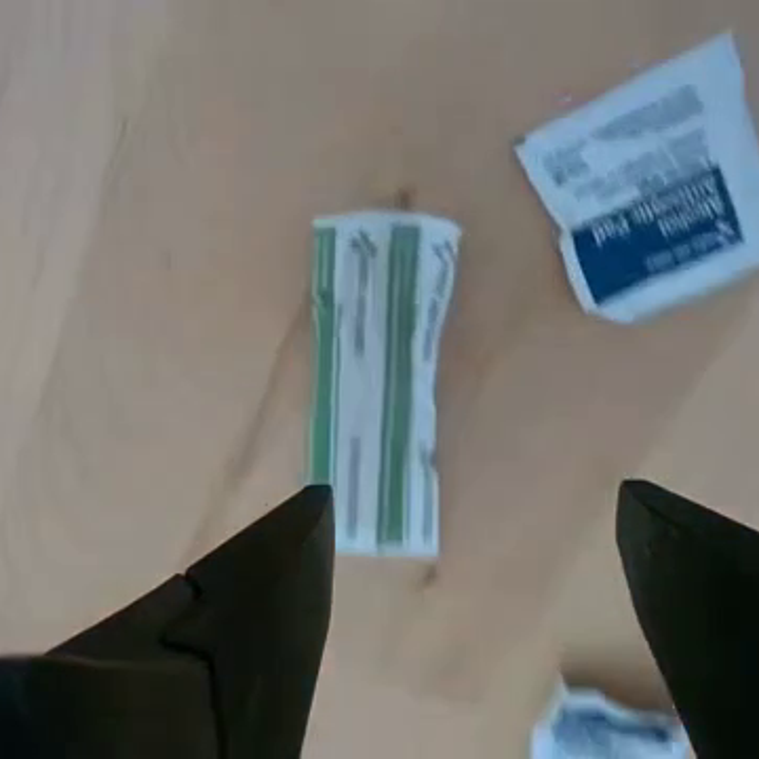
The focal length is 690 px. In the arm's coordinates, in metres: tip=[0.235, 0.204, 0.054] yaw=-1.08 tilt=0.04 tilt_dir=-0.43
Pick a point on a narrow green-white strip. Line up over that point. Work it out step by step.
Narrow green-white strip: at (384, 384)
Where the gripper would land: (444, 387)
Gap right in the picture ≈ -0.014 m
Gap up in the picture ≈ 0.001 m
Picture right, in the arm's axes = (cos(yaw), sin(yaw)) = (cos(-1.08), sin(-1.08)) = (0.471, -0.882)
Picture up, in the arm's axes = (-sin(yaw), cos(yaw)) = (0.882, 0.471)
Move = gap right · picture right + gap up · picture up = -0.014 · (0.471, -0.882) + 0.001 · (0.882, 0.471) = (-0.006, 0.013) m
Target = tip + move = (0.235, 0.204) + (-0.006, 0.013) = (0.229, 0.217) m
Distance to move = √((-0.006)² + 0.013²) = 0.014 m
Lined up before moving (within 0.02 m)? 0.014 < 0.02, so yes
